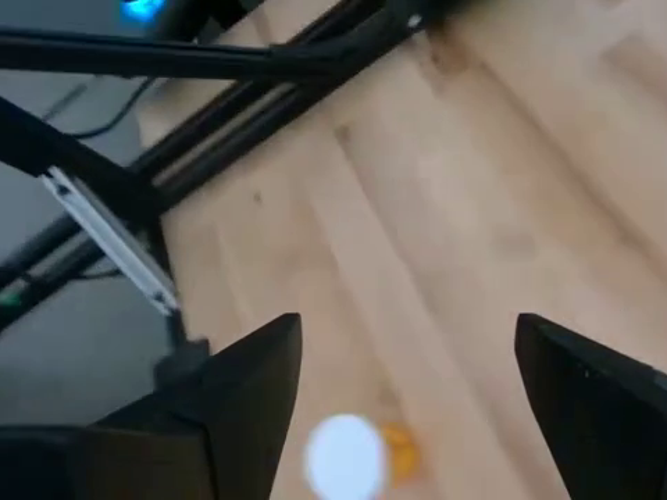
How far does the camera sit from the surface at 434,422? 281 mm
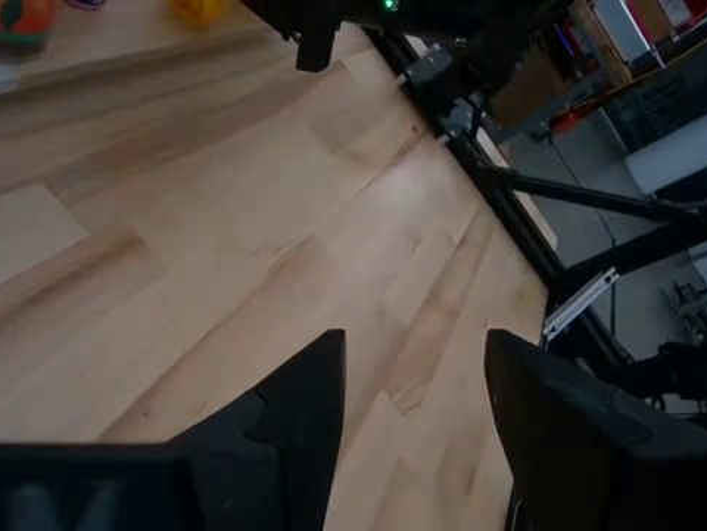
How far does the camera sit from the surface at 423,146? 684 mm
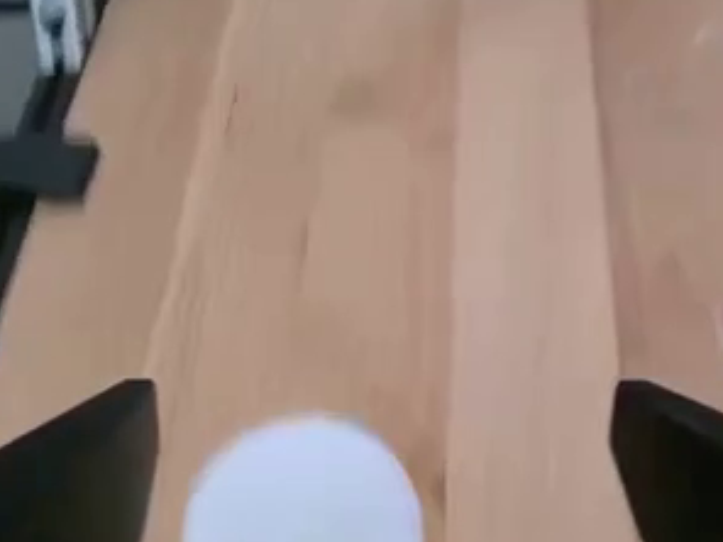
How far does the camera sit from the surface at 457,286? 243 mm
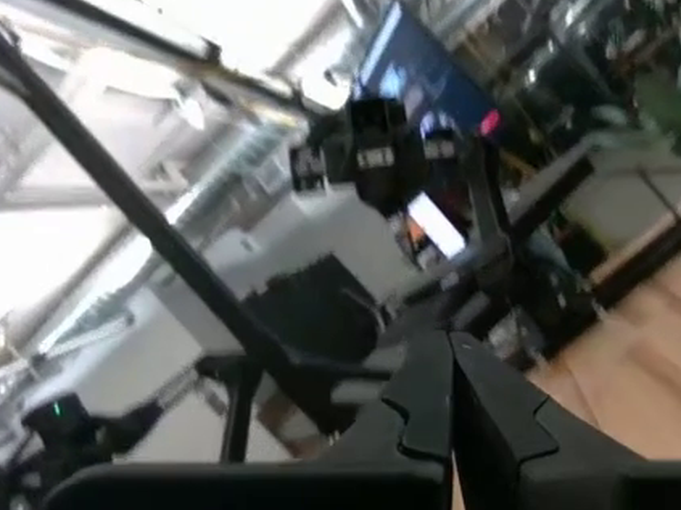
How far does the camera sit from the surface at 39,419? 770 mm
